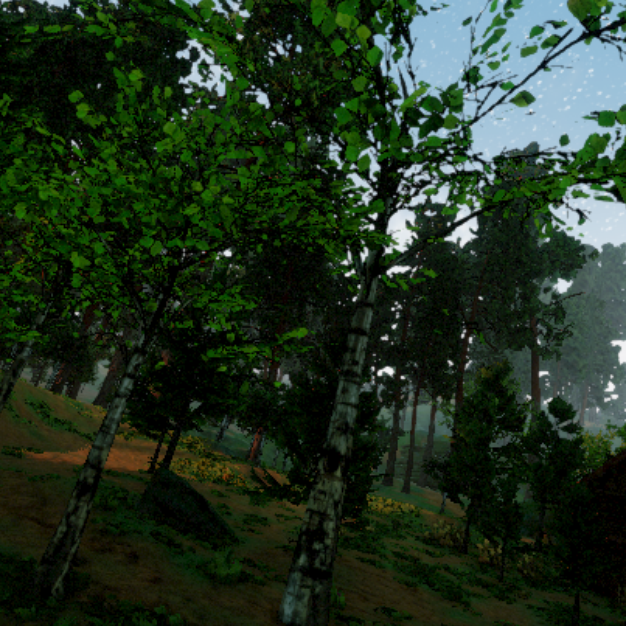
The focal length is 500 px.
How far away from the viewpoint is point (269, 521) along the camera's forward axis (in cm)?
1969

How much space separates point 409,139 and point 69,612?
8.31 m

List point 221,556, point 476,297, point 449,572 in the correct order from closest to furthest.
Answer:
point 221,556, point 449,572, point 476,297

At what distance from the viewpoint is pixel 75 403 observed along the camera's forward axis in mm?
32496

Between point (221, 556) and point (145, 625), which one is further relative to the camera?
point (221, 556)

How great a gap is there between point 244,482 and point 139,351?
24.6 metres

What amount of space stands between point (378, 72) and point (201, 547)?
10737 millimetres

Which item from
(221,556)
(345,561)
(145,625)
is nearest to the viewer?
(145,625)

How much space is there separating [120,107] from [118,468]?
2082 cm

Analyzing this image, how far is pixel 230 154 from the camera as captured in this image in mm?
8745

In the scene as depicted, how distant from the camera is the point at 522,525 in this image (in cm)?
4404

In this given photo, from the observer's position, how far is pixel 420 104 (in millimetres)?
7732

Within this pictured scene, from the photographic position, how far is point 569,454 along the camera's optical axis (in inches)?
1130

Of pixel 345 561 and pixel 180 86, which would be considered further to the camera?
pixel 180 86

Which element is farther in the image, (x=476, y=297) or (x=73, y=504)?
(x=476, y=297)

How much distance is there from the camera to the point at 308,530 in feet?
27.1

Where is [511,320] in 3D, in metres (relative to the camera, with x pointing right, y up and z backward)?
(25.66, -0.78, -63.07)

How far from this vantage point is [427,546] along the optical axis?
24.2 metres

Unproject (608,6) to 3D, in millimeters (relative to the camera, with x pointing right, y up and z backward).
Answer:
(5285, 5488, -8328)

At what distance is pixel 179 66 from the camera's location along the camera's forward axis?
1783 inches

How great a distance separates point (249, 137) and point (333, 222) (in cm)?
295

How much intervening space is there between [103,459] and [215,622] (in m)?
2.71

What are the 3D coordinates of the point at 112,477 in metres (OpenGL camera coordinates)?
(-7.66, -6.23, -19.92)
